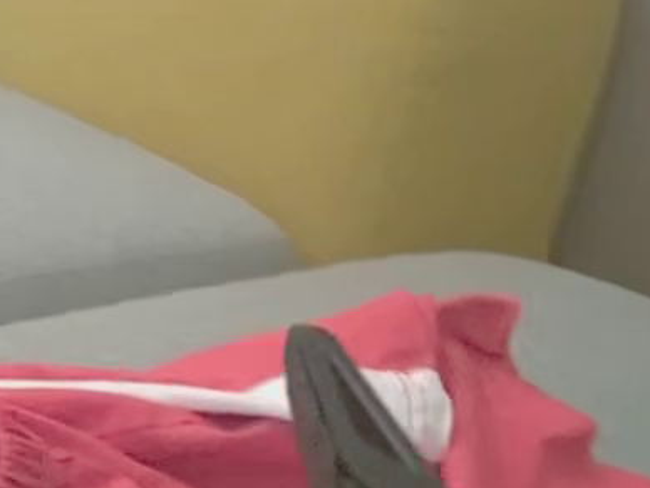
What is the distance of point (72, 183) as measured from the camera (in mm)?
696

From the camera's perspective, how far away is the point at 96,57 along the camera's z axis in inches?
41.77

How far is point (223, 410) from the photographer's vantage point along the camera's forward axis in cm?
26.0

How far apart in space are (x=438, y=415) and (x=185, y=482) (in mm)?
93

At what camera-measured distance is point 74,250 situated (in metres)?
0.605

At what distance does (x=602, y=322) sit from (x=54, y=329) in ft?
1.120

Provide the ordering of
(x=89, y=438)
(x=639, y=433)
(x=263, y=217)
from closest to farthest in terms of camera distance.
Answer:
(x=89, y=438) → (x=639, y=433) → (x=263, y=217)

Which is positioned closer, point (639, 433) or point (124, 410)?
point (124, 410)

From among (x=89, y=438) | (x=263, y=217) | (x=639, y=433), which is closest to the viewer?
(x=89, y=438)

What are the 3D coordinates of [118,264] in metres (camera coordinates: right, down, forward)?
(-0.159, 0.015, 0.625)

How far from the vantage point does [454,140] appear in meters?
0.793

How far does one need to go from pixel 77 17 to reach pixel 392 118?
0.547 meters

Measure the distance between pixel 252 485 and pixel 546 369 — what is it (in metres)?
0.239

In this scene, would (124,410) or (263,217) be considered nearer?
(124,410)

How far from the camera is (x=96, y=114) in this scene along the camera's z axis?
1063 millimetres

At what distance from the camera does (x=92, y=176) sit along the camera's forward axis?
73.3 cm

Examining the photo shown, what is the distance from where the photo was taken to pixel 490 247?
2.943 feet

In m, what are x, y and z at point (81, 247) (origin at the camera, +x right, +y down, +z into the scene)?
(-0.185, 0.002, 0.611)

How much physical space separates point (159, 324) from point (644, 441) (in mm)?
231

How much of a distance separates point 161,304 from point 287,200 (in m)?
0.389

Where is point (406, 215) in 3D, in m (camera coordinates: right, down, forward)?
(0.071, -0.025, 0.799)

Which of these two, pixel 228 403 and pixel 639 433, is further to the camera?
pixel 639 433

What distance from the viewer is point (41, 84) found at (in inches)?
46.17
